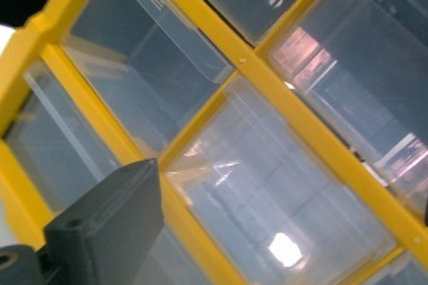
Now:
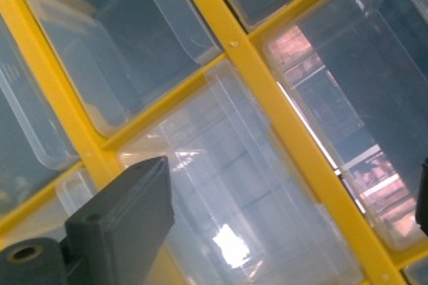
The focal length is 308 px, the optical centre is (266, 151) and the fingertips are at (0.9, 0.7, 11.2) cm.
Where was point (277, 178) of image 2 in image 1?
[315, 182]
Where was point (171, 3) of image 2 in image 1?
[185, 38]
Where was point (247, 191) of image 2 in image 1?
[292, 197]
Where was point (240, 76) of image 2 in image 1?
[255, 87]
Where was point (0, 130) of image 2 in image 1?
[71, 173]
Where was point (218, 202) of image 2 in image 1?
[267, 213]
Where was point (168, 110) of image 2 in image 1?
[199, 129]
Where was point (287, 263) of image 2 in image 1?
[332, 249]
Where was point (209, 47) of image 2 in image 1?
[223, 67]
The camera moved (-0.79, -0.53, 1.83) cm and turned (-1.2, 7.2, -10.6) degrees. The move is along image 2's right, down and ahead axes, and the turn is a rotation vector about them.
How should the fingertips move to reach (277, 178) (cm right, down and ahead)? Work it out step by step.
Same point in image 1: (315, 182)
Lens distortion: small
With the camera's turn undone = (315, 182) rotated by (1.2, -7.2, 10.6) degrees = (270, 180)
Shift in x = 270 - 277 = -7 px, too small to triangulate
Depth ≈ 14.4 cm
Right of the camera = (x - centre x) * depth / focal length = (277 - 266) * 14.4 / 308 = 0.5 cm
Down from the camera = (y - centre y) * depth / focal length = (178 - 151) * 14.4 / 308 = 1.3 cm
Offset = (right, down, depth) - fingertips = (0.5, 1.3, 14.4) - (0.9, 0.7, 11.2) = (-0.4, 0.6, 3.2) cm
Would closing now pinch that exact spot? no
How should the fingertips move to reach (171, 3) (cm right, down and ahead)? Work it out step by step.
Same point in image 1: (185, 38)
Lens distortion: small
With the camera's turn undone = (185, 38) rotated by (1.2, -7.2, 10.6) degrees = (166, 9)
Shift in y = 9 - 3 = 6 px, too small to triangulate
Depth ≈ 14.0 cm
Right of the camera = (x - centre x) * depth / focal length = (171 - 266) * 14.0 / 308 = -4.3 cm
Down from the camera = (y - centre y) * depth / focal length = (3 - 151) * 14.0 / 308 = -6.7 cm
Offset = (right, down, depth) - fingertips = (-4.3, -6.7, 14.0) - (0.9, 0.7, 11.2) = (-5.2, -7.4, 2.8) cm
Would closing now pinch that exact spot? no
